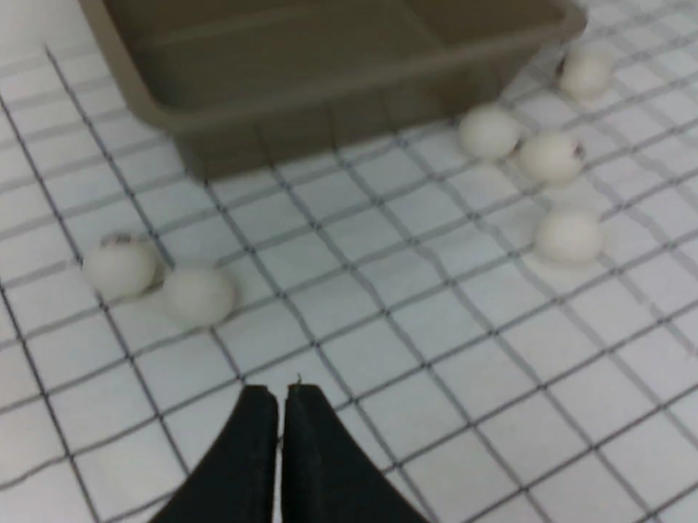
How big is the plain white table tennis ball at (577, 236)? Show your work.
Actual size ≈ 4.5 cm
Edges: (534, 236), (605, 236)
Size in pixels = 605 - 534 = 71 px
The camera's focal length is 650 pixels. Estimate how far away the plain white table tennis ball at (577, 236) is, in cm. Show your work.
Distance = focal length × actual size / size in pixels = 650 × 4.5 / 71 = 41.2 cm
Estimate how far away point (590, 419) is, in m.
0.37
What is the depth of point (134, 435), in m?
0.35
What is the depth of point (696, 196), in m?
0.49
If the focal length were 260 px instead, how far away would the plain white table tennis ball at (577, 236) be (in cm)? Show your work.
Distance = focal length × actual size / size in pixels = 260 × 4.5 / 71 = 16.5 cm
